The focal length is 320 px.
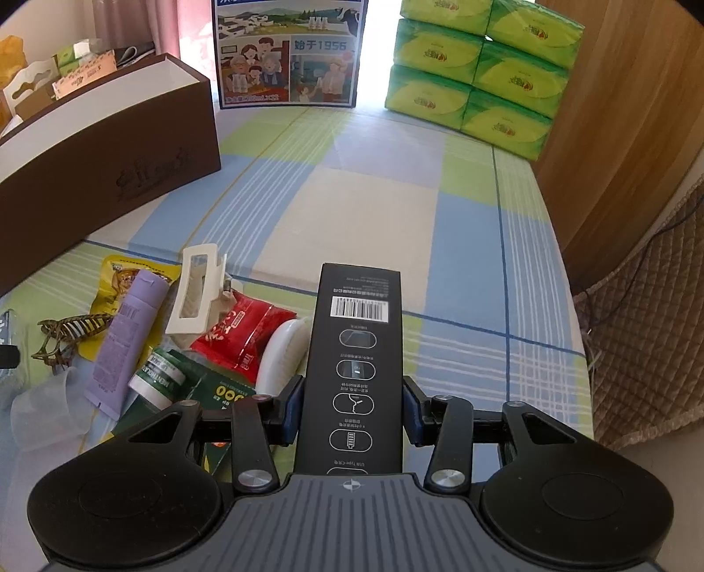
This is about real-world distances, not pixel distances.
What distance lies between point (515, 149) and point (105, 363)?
0.575 m

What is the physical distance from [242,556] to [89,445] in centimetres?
23.0

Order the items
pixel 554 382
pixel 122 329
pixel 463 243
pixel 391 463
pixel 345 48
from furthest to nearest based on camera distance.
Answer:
1. pixel 345 48
2. pixel 463 243
3. pixel 554 382
4. pixel 122 329
5. pixel 391 463

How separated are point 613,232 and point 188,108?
2.961 feet

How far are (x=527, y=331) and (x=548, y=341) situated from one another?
2.4 centimetres

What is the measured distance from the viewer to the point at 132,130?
23.5cm

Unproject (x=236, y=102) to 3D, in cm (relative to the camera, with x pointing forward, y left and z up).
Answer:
(44.3, 18.8, 32.9)

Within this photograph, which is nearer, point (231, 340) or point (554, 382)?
point (231, 340)

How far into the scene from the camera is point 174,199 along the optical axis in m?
0.316

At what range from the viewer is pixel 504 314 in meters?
0.270

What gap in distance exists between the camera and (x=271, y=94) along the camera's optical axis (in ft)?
1.436

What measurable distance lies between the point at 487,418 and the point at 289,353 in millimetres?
152

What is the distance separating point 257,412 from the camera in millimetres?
85

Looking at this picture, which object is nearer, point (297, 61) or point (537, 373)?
point (537, 373)

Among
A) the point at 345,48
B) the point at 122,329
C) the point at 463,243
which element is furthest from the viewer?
the point at 345,48

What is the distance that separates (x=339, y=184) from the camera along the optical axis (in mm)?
347

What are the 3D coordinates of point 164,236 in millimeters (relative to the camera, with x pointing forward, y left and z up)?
(286, 186, 67)

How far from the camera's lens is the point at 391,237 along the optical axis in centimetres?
30.8

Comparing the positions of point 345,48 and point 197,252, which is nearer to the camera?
point 197,252

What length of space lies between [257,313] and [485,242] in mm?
237

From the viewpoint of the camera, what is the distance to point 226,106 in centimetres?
44.6

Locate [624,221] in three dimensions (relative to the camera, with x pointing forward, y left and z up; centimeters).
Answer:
(58.8, -67.6, 20.5)

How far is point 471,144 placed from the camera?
441 millimetres
